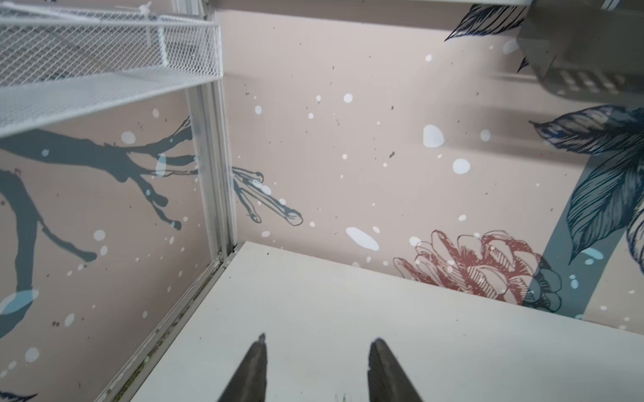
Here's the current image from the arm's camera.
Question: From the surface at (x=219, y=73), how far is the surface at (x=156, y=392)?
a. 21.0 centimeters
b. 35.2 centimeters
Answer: b

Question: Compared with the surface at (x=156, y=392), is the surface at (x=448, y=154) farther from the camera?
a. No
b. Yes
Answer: b

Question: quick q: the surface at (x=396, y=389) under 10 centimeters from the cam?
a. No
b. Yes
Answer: b

